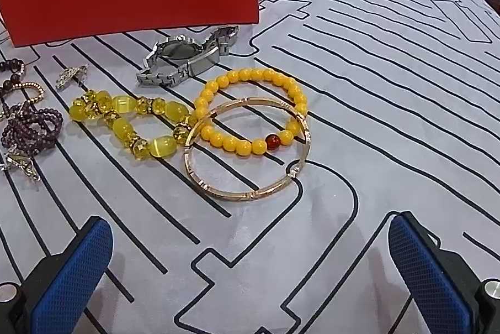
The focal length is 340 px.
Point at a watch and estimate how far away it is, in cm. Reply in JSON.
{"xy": [174, 60], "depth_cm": 22.7}
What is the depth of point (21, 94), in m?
0.210
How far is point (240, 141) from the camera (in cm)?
16.9
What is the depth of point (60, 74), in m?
0.223
